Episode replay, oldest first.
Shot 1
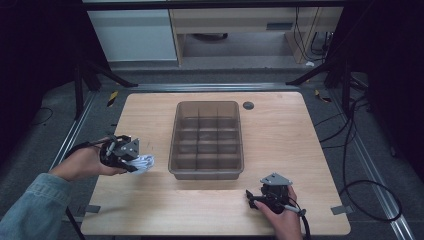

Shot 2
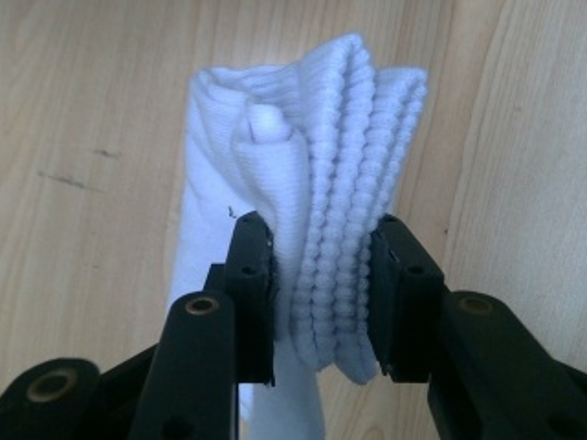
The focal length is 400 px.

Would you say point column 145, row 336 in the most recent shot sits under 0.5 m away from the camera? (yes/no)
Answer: yes
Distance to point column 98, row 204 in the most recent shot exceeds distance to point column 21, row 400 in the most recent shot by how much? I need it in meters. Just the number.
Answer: 0.161
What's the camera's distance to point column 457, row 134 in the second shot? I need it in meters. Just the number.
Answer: 0.189
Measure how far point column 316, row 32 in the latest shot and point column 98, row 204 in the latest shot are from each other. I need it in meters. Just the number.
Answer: 0.146
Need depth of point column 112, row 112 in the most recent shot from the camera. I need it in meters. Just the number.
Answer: 0.207
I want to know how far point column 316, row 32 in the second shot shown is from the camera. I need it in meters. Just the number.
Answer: 0.192
